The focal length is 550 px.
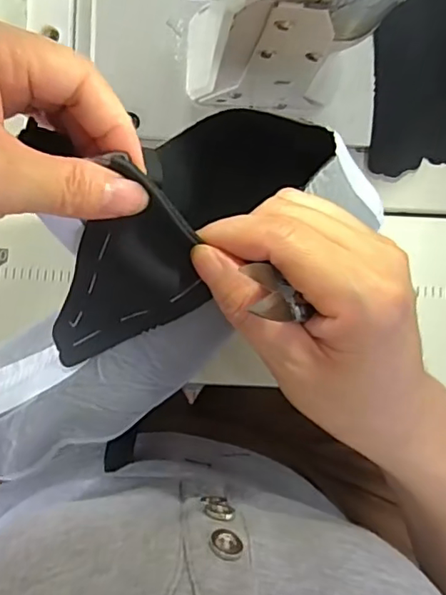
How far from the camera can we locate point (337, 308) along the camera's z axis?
19.9cm

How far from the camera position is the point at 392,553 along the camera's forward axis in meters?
0.243

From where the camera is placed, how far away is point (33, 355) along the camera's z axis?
278 mm

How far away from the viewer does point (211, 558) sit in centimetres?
20.2

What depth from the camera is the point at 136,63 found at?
335mm

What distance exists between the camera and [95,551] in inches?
8.25

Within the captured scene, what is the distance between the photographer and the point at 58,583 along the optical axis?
199mm

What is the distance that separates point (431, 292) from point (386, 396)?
0.587 ft

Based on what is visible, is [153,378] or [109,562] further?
[153,378]

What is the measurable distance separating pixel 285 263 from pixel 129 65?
0.667 ft

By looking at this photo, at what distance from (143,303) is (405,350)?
0.108 metres

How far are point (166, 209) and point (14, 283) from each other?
175mm

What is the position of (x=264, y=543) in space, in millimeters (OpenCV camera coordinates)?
(16, 94, 221)

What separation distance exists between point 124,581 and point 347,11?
0.767ft

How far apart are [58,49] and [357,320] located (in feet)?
0.454

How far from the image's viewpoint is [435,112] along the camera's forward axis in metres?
0.352

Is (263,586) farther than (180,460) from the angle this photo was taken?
No

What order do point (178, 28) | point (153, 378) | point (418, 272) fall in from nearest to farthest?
point (153, 378), point (178, 28), point (418, 272)

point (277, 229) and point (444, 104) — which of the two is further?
point (444, 104)

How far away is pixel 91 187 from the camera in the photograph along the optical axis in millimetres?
192

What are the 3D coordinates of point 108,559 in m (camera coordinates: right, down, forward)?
(-0.042, 0.094, 0.205)

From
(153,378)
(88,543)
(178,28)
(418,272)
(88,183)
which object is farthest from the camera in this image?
(418,272)

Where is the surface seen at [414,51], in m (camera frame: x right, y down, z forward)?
(0.120, -0.154, 0.339)
